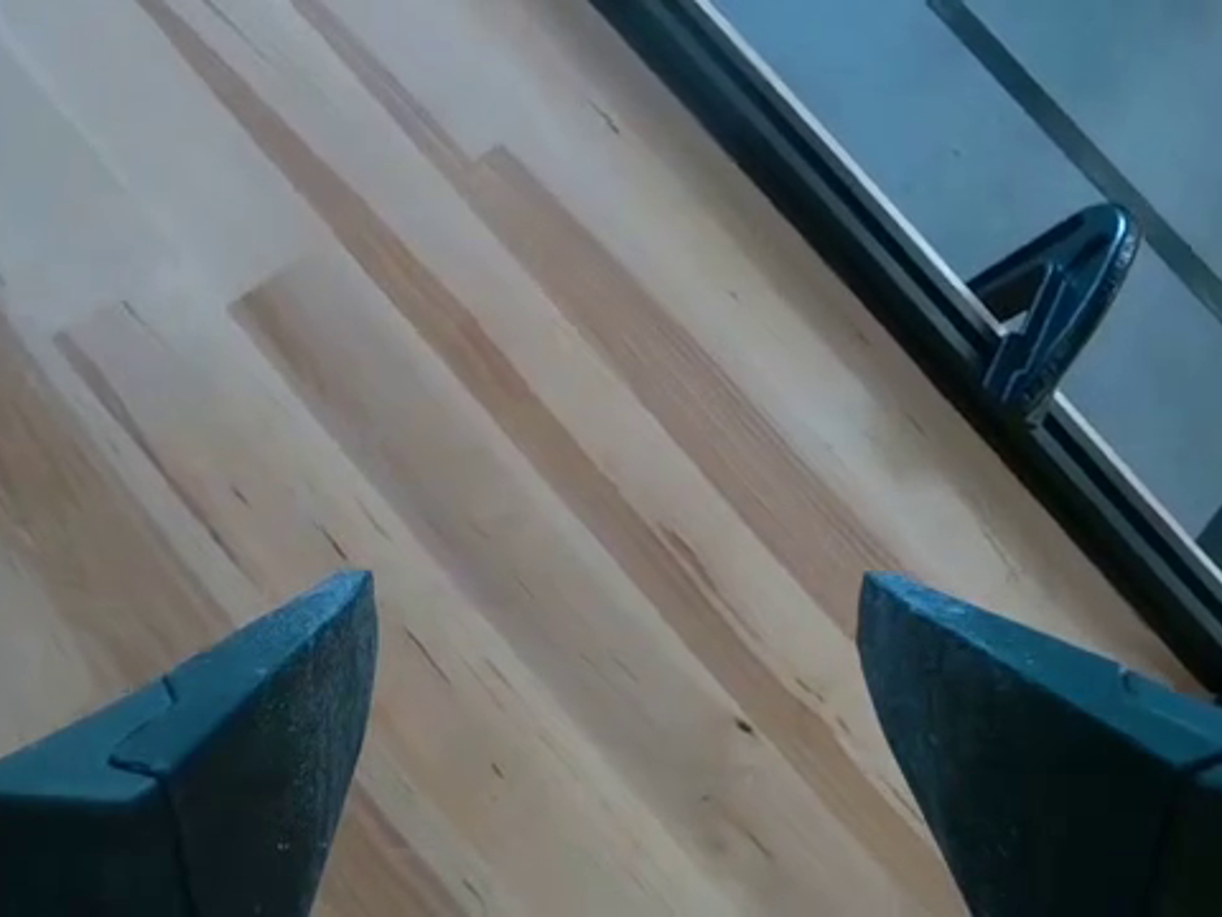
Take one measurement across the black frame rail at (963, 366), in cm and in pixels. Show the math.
True size ≈ 2.6 cm
Opposite edges: (940, 387), (997, 336)
Size in the image = √((997 − 940)² + (387 − 336)²) = 76 px
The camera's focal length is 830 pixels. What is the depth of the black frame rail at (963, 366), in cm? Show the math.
Distance = focal length × true size / size in the image = 830 × 2.6 / 76 = 28.4 cm
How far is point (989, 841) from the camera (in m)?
0.081
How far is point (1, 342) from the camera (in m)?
0.245
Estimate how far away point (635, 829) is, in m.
0.251
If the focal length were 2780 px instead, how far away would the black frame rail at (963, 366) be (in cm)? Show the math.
Distance = focal length × true size / size in the image = 2780 × 2.6 / 76 = 95.1 cm
